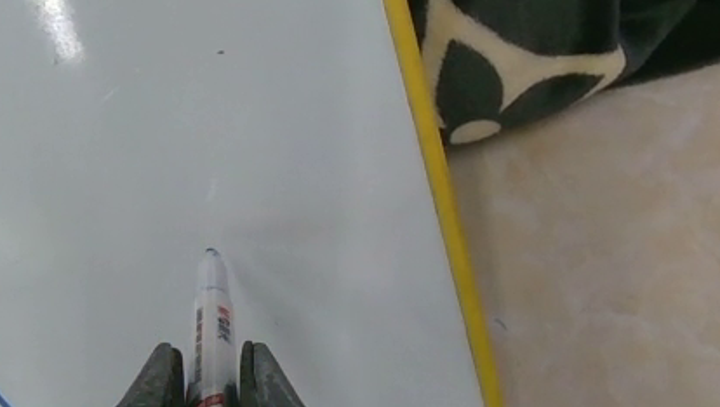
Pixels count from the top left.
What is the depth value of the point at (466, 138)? It's 35.8 centimeters away.
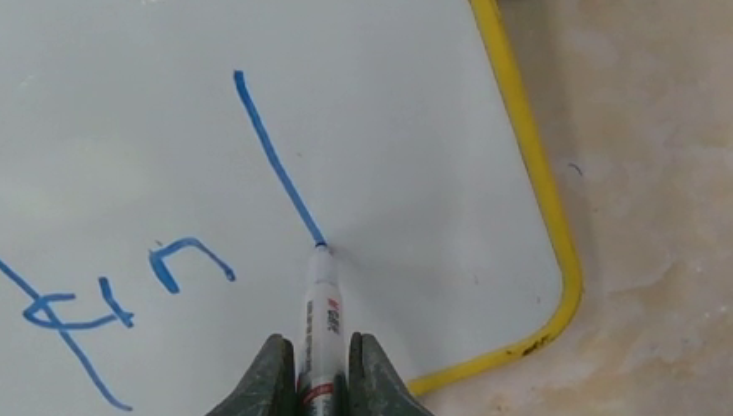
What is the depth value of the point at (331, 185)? It's 20.4 centimeters away.
